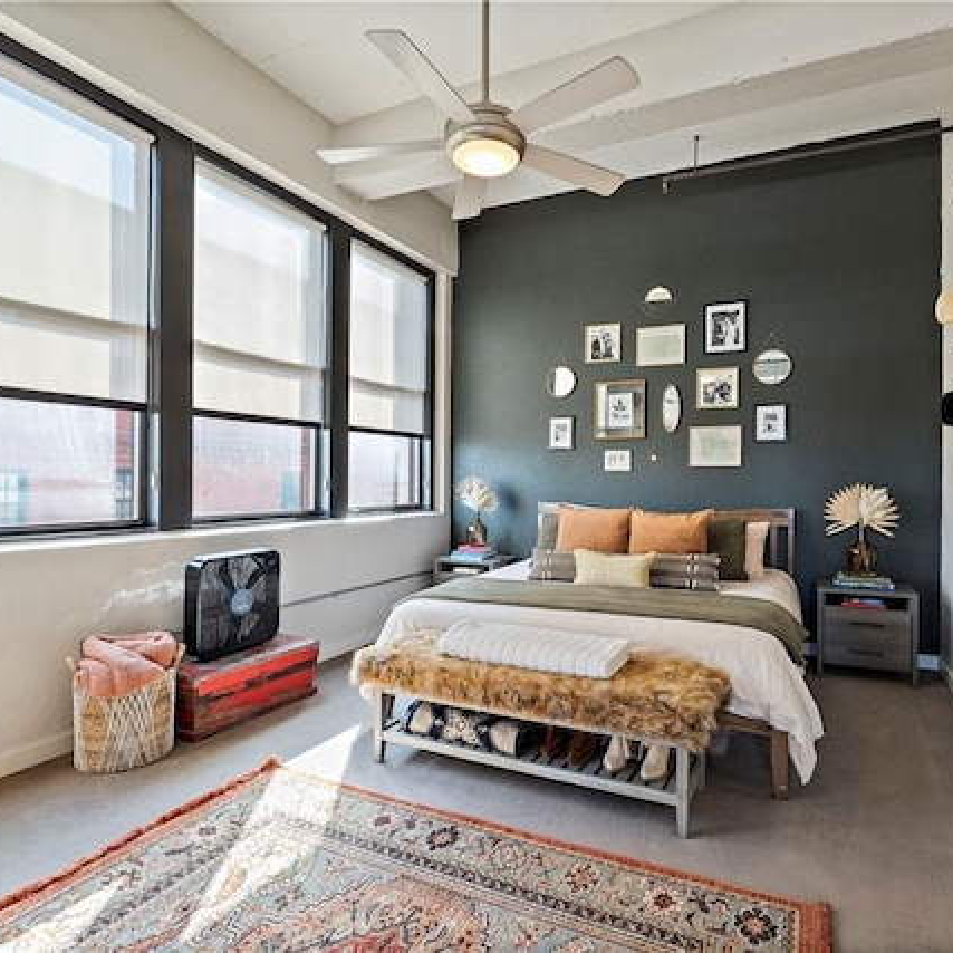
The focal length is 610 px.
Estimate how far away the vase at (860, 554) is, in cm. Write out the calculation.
Opposite edges: (862, 526), (861, 576)
Real size ≈ 32.5 cm
Size in the image = √((862 - 861)² + (576 - 526)²) = 50 px
Depth = focal length × real size / size in the image = 610 × 32.5 / 50 = 396.5 cm
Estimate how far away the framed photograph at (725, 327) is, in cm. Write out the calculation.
Opposite edges: (725, 302), (725, 354)
Real size ≈ 37.6 cm
Size in the image = 354 - 302 = 52 px
Depth = focal length × real size / size in the image = 610 × 37.6 / 52 = 441.1 cm
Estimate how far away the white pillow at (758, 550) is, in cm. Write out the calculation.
Opposite edges: (758, 521), (753, 580)
Real size ≈ 38.0 cm
Size in the image = √((758 - 753)² + (580 - 521)²) = 59 px
Depth = focal length × real size / size in the image = 610 × 38.0 / 59 = 392.9 cm
